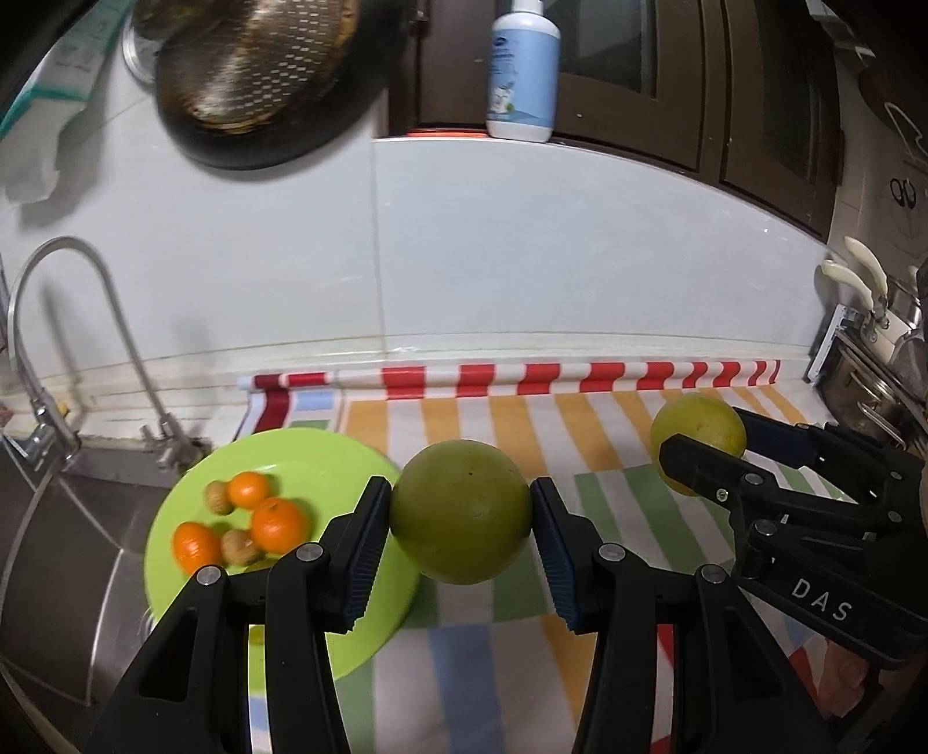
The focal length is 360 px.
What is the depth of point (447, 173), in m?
0.25
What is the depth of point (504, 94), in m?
0.22
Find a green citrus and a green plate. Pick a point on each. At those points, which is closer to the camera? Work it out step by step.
Green citrus: at (461, 511), depth ≈ 9.3 cm
Green plate: at (192, 493), depth ≈ 22.8 cm
Depths: 9.3 < 22.8
Answer: green citrus
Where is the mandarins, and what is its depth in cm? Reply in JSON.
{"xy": [279, 522], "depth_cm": 19.9}
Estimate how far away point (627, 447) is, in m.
0.31
